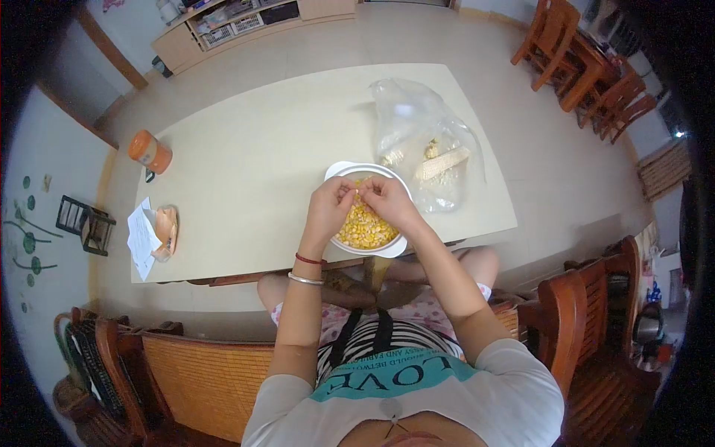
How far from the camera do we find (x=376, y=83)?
1.266 ft

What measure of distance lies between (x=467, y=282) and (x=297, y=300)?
28.0 centimetres

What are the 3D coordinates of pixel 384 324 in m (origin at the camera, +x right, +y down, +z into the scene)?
(0.068, 0.177, 0.409)

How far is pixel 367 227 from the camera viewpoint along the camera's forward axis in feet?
1.427

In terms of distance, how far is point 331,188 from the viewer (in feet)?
1.179

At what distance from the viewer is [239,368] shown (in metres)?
0.599

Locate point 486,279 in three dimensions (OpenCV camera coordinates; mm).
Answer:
(390, 136, 556)

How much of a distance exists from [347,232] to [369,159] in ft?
0.734

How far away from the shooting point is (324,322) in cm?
54.0

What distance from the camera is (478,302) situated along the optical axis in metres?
0.328

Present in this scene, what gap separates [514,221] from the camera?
46.6 centimetres

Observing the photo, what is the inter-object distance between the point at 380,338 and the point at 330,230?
207 millimetres

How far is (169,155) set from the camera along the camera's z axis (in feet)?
1.873

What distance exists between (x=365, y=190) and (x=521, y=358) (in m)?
0.358

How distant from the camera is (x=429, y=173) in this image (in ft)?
1.603

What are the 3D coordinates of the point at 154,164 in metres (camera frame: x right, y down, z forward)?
(-0.660, -0.228, 0.537)
